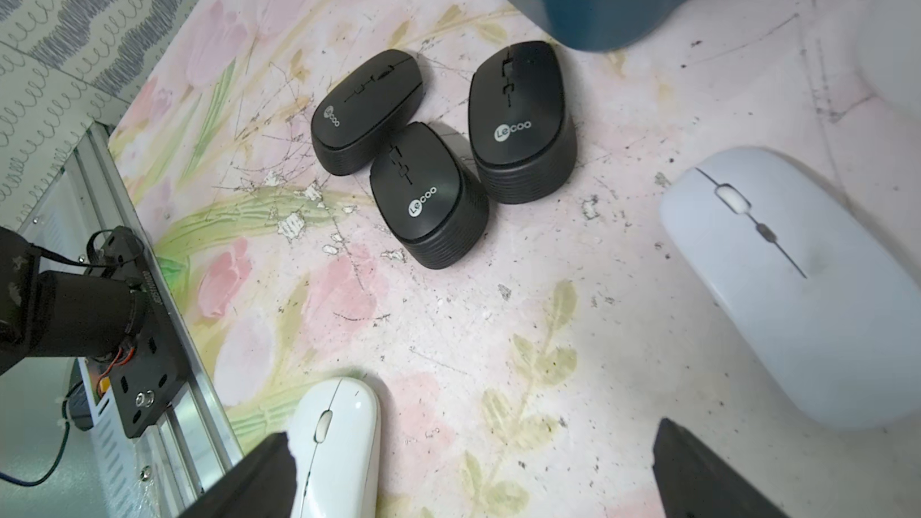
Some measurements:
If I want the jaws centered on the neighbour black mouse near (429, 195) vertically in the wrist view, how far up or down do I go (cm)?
1.0cm up

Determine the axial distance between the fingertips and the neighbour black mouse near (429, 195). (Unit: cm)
approx. 14.0cm

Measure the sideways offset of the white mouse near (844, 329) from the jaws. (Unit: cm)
13.3cm right

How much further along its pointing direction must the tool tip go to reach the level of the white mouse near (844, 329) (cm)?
approx. 4.6cm

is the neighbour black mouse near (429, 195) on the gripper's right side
no

